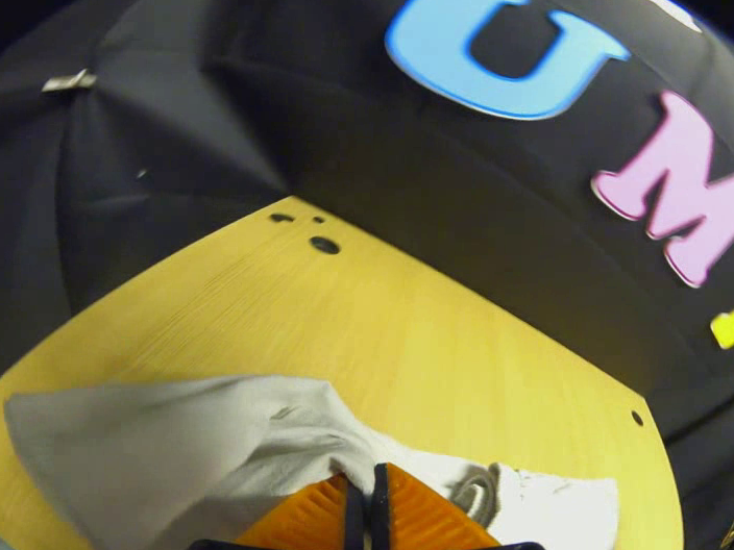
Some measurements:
Between the yellow wooden table seen at (382, 334) and the spot at (316, 189), the one lying at greater depth is the spot at (316, 189).
Of the spot at (587, 459) and the spot at (196, 100), the lower depth value goes to the spot at (587, 459).
The spot at (93, 375) appears at a camera distance of 20.0 centimetres.
A string stretched from the spot at (168, 281) to the yellow wooden table seen at (382, 334) would measure 27.3 centimetres.
The distance from the spot at (93, 375) to the spot at (149, 349) is 6.4 centimetres.
